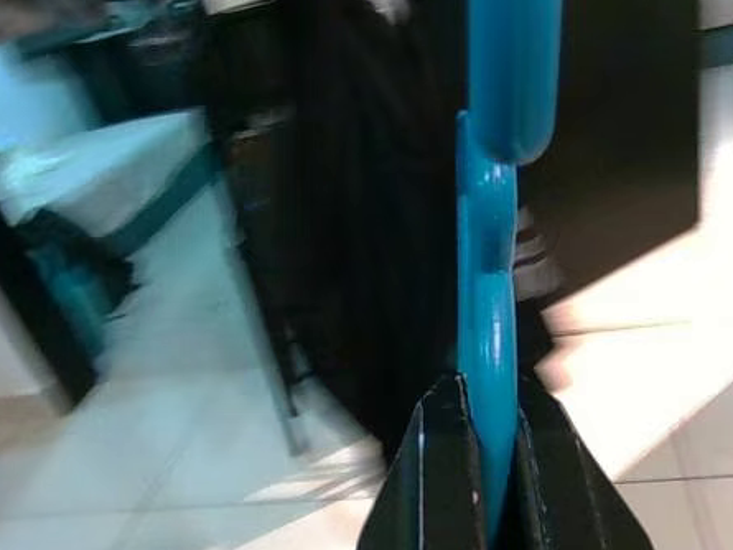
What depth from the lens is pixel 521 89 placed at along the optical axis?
0.273 feet

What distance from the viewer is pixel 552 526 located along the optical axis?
0.217 feet

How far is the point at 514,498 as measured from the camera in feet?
0.24

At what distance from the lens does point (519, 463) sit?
7.5 centimetres

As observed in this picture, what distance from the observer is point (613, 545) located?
6.5cm

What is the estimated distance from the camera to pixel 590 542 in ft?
0.21

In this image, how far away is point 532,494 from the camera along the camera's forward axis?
7.0 cm

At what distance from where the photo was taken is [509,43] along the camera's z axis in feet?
0.26
